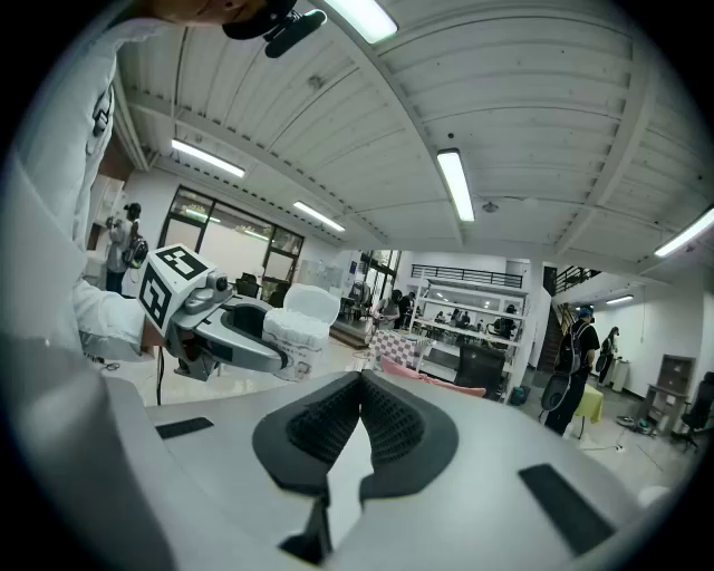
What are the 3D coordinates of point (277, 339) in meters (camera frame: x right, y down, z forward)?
(-0.089, 0.054, 0.163)

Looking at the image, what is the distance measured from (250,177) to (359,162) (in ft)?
7.929

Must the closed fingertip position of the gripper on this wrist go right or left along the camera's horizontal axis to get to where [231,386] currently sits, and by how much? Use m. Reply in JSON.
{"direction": "left", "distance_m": 1.443}

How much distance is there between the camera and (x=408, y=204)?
2.746 metres

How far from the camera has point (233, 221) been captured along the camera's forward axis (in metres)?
3.535

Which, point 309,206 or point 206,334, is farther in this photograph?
point 309,206

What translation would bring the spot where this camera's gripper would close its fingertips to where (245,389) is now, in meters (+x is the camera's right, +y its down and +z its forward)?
(-1.286, 1.081, 1.394)

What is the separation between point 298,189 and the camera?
298.5 cm

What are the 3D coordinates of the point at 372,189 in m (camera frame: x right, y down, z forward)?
(0.170, -1.655, 2.571)

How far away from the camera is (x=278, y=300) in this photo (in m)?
2.653

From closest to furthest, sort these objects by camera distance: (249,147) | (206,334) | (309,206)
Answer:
(206,334), (249,147), (309,206)

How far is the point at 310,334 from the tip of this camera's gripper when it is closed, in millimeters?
74

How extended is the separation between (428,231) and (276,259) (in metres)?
4.109

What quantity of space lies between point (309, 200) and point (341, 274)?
2676mm

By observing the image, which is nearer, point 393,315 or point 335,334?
point 393,315

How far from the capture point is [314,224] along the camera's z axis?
477.1 centimetres

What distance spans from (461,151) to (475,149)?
6.27 inches

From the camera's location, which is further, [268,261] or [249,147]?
[268,261]

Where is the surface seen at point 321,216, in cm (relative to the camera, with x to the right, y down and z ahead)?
(-80.3, -143.9, 319.7)

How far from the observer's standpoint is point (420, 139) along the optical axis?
49.04 inches

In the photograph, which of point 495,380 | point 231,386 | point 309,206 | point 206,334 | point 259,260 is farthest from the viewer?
point 259,260

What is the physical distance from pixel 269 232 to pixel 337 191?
2554 millimetres

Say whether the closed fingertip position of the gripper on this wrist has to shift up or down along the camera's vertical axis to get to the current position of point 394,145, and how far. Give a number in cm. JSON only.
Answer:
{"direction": "up", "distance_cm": 171.5}

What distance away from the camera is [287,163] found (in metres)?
2.233

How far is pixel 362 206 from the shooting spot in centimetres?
322.8

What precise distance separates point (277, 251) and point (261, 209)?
124.4cm

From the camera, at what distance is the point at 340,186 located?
269.7 centimetres
